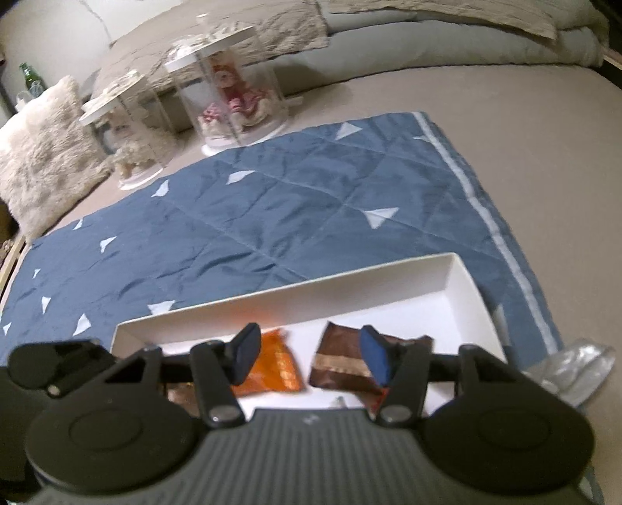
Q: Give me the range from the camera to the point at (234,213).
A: 360 mm
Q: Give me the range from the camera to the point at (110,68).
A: 545 mm
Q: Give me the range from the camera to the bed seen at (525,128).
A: 358 mm
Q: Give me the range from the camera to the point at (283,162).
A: 396 mm
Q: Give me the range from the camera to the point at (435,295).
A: 234 mm
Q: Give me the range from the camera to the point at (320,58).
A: 571 mm
